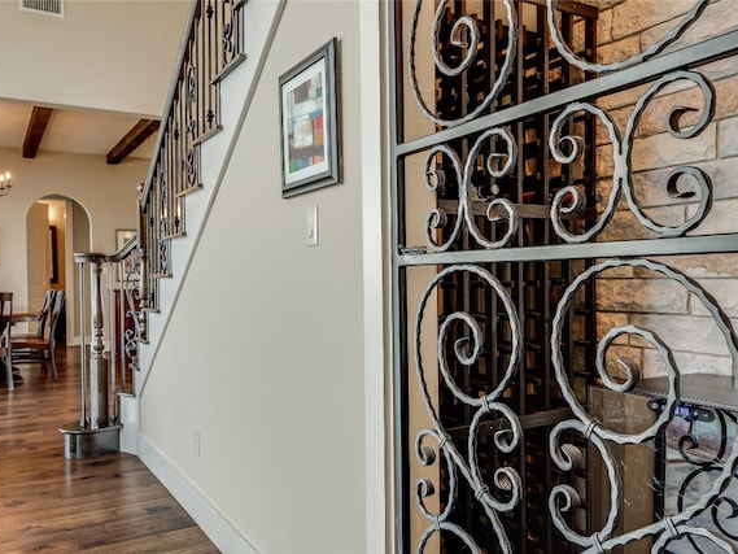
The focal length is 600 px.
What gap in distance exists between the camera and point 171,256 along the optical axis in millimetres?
2990

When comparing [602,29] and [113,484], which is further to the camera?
[113,484]

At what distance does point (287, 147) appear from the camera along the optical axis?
184 centimetres

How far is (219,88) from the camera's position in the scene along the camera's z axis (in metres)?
2.36

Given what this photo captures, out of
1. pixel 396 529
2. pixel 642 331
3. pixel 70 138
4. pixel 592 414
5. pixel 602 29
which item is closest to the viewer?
pixel 642 331

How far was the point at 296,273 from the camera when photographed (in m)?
1.81

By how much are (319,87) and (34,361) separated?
6.52 metres

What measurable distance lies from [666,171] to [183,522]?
2347mm

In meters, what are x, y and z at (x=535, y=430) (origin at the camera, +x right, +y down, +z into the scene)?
(0.50, 0.46, 1.80)

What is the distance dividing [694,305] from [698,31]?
2.17ft

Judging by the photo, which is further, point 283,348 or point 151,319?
point 151,319

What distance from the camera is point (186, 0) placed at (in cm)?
546

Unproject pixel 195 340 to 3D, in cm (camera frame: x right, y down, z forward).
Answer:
(-78, 29, 272)

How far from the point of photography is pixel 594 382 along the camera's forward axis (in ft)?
6.00

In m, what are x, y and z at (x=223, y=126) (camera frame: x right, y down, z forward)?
(-0.56, -0.58, 2.32)

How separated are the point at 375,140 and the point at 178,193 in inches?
68.3

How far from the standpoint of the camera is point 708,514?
122 cm

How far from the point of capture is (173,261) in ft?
9.70

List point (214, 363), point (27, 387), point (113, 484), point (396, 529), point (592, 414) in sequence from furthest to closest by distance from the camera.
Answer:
point (27, 387) > point (113, 484) > point (214, 363) > point (592, 414) > point (396, 529)

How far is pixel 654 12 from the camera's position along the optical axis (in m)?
1.66

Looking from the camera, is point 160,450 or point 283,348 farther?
point 160,450

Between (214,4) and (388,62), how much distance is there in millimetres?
1554

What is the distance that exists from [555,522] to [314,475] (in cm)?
95
